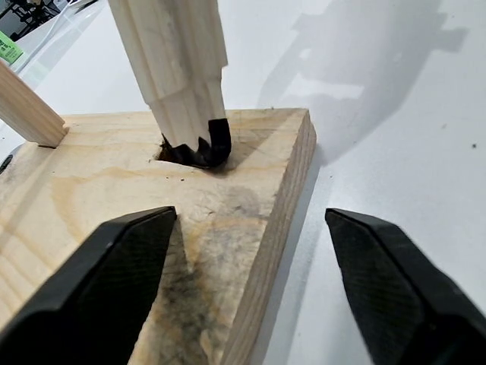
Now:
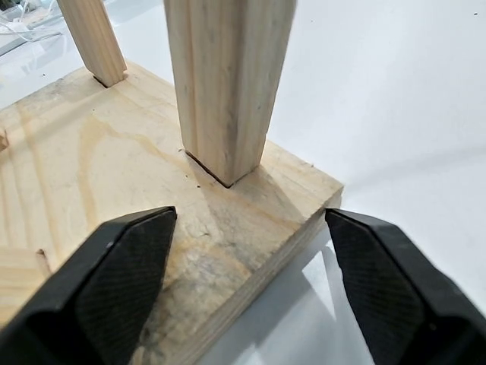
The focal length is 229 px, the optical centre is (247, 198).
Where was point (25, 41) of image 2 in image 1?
out of view
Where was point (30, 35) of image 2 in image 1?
out of view
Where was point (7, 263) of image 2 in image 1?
out of view
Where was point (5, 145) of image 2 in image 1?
out of view
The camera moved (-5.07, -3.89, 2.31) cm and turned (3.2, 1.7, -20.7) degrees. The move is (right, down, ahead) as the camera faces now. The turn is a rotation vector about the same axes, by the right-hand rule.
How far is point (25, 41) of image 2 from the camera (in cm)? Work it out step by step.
Same point in image 1: out of view, so can't triangulate
Depth by eye ≈ 41.2 cm
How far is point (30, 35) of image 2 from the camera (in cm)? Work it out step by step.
Same point in image 1: out of view, so can't triangulate
Depth by eye ≈ 42.5 cm
